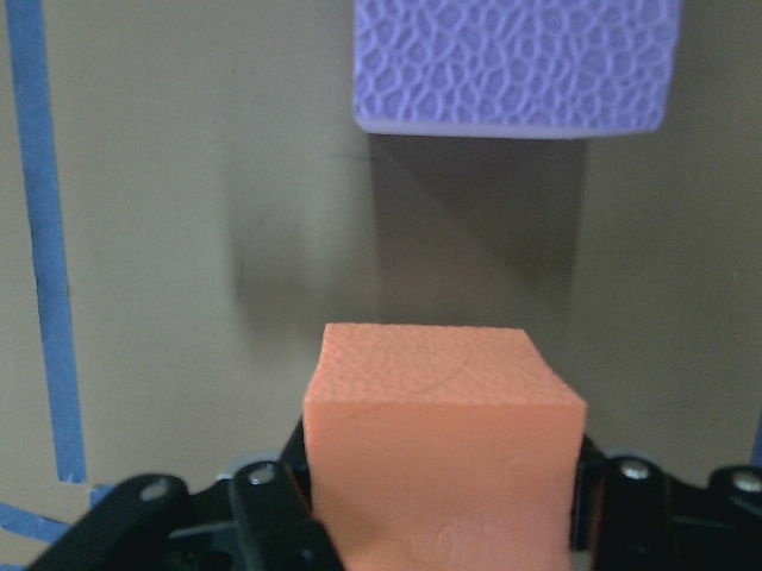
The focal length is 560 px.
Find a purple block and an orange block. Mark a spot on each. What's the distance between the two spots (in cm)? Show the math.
Purple block: at (467, 68), depth ~ 9.9 cm
Orange block: at (443, 431), depth ~ 11.3 cm
Offset across the image ~ 6.9 cm
Depth offset = 11.3 - 9.9 = 1.4 cm
Total distance = sqrt(offset across the image**2 + depth offset**2) = sqrt(6.9**2 + 1.4**2) = 7.0 cm
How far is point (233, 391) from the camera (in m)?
0.184
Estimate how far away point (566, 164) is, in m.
0.168
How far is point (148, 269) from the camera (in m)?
0.173
